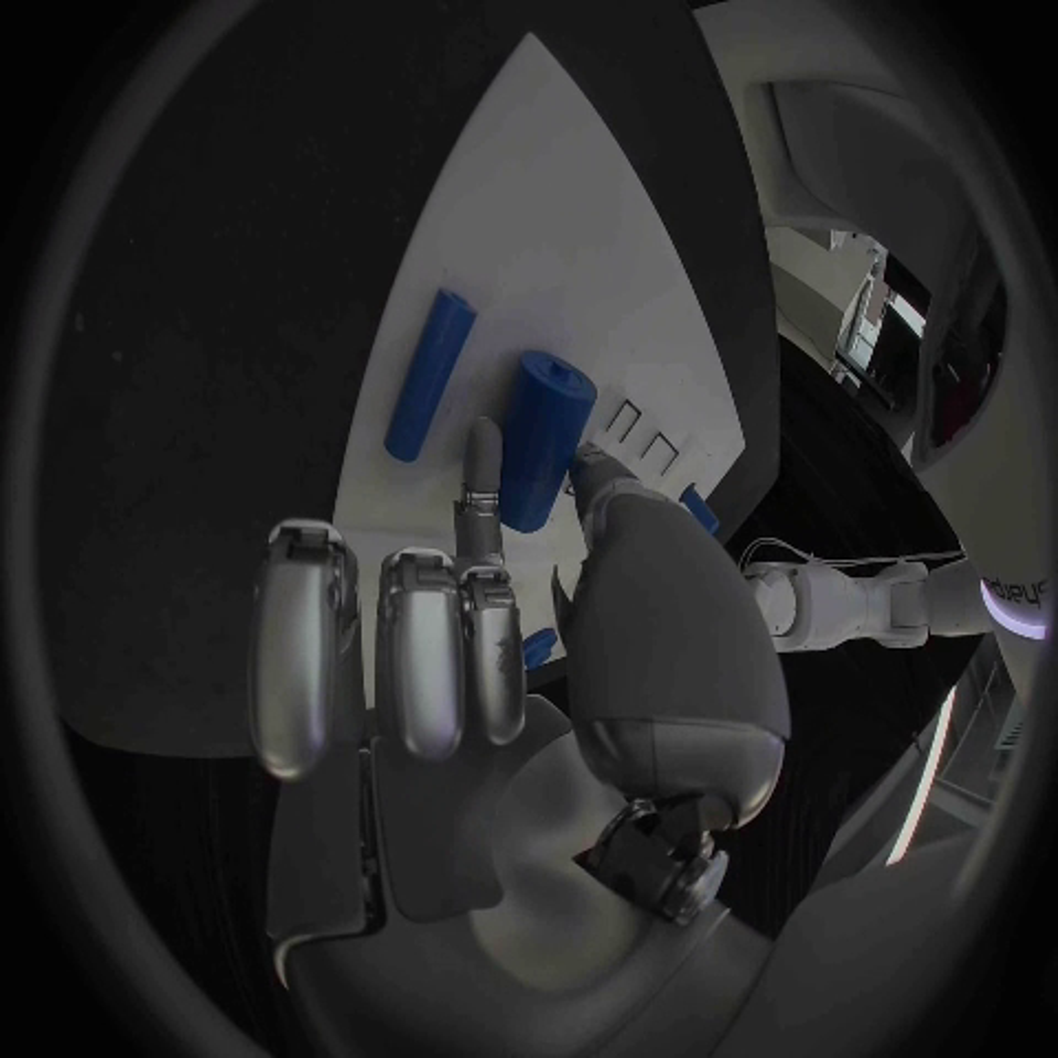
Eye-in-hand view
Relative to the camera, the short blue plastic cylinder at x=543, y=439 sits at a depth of 111 millimeters.
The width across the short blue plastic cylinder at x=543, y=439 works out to 29 millimeters.
